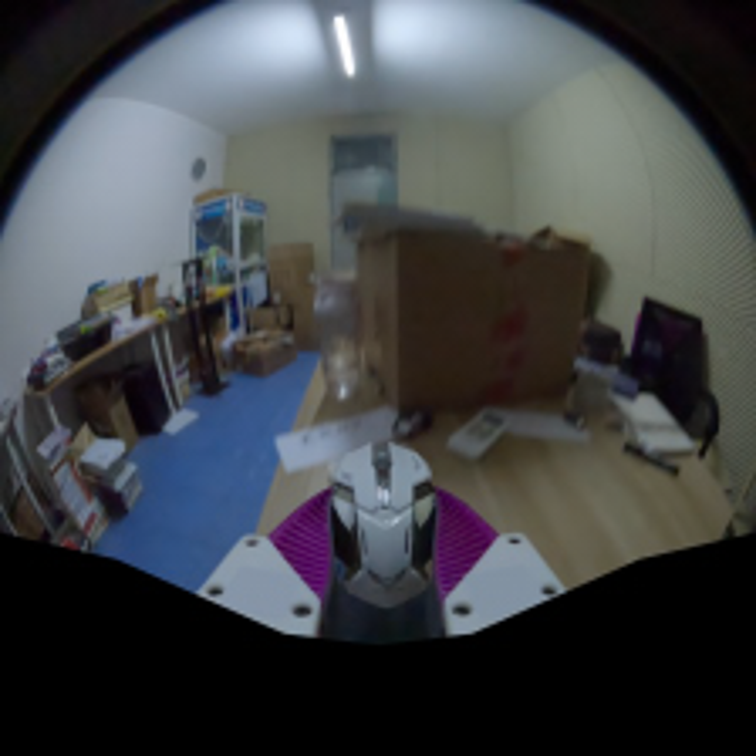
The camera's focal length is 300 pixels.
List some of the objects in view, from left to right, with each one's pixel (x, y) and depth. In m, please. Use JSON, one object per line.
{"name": "brown cardboard box", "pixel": [143, 298], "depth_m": 1.690}
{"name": "brown cardboard box", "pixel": [254, 356], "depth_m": 2.515}
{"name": "brown cardboard box", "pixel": [261, 318], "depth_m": 3.032}
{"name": "brown cardboard box", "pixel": [291, 268], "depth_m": 3.027}
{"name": "brown cardboard box", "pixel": [305, 332], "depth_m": 3.236}
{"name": "white paper sheet", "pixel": [318, 443], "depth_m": 0.455}
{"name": "clear plastic bottle", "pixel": [335, 302], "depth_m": 0.532}
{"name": "brown cardboard box", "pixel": [453, 318], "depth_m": 0.464}
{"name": "white paper sheet", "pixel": [518, 423], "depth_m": 0.484}

